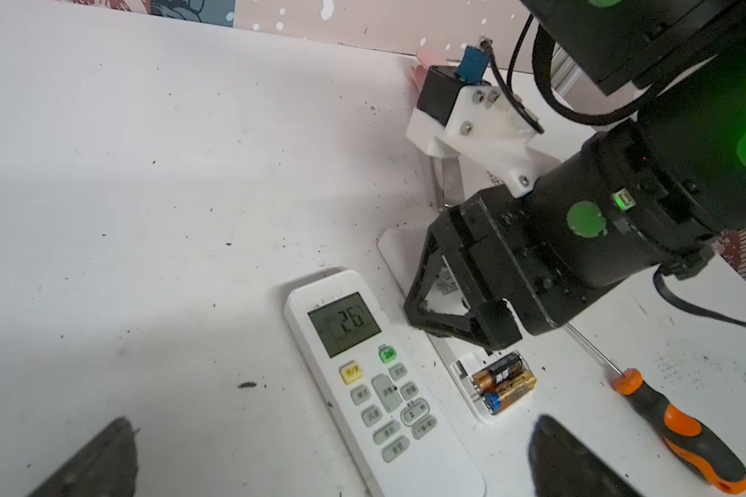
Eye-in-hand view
Sweeping your eyes across this photo in one direction, from which side, left or right, should you start so that the face-up remote at (380, 401) is seen before the screwdriver at (682, 432)?
Answer: left
Which way should I push the face-up remote at (380, 401) to get it farther from the batteries at (502, 382): right or left, from the camera's view?
Answer: left
Seen from the camera, does reaching the screwdriver at (682, 432) from its right put the hand between the batteries at (502, 382) and the screwdriver at (682, 432)?
Answer: no
